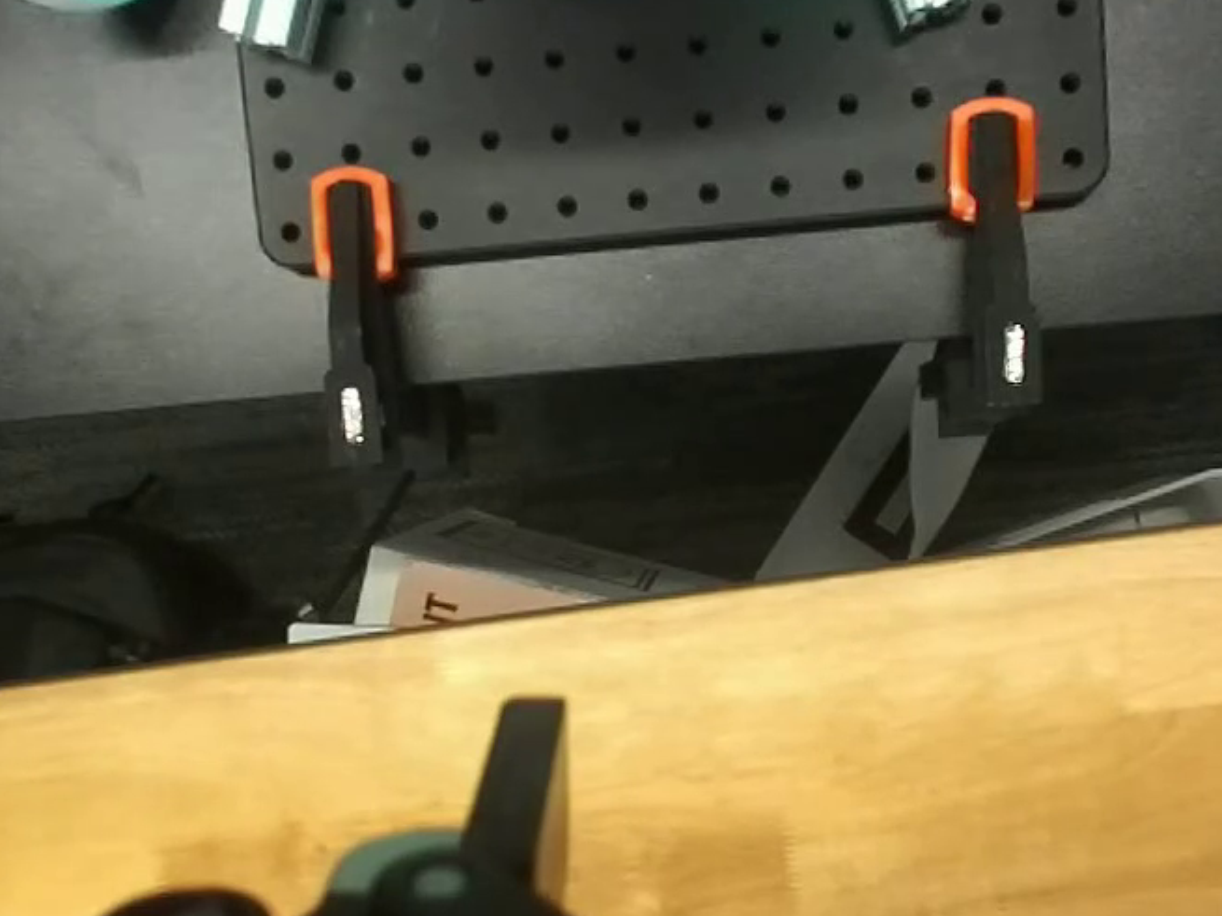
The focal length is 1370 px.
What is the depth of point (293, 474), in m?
1.373
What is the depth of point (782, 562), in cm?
134.8
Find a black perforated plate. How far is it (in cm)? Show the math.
Pixel: (590, 103)
Edge pixels: (244, 97), (1101, 49)
Size in the image = sqrt((1101 - 244)**2 + (97 - 49)**2) = 858 px
Physical size ~ 31.6 cm
Distance from the camera = focal length * physical size / size in the image = 1370 * 31.6 / 858 = 50.5 cm
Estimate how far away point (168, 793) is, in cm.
58.3
